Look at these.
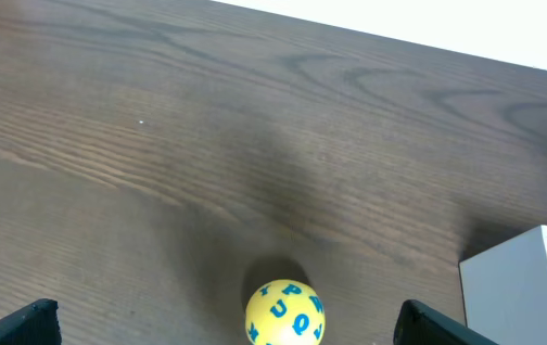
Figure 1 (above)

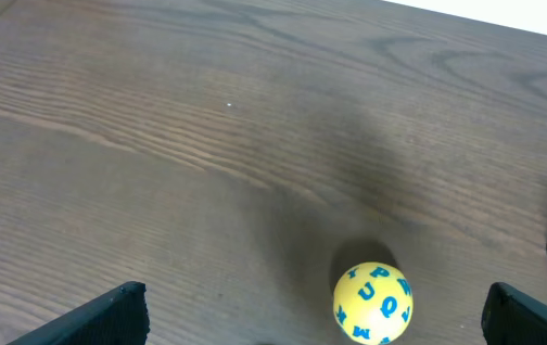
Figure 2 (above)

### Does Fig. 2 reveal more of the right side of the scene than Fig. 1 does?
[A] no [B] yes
A

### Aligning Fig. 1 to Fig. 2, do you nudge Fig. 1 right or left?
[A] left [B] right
B

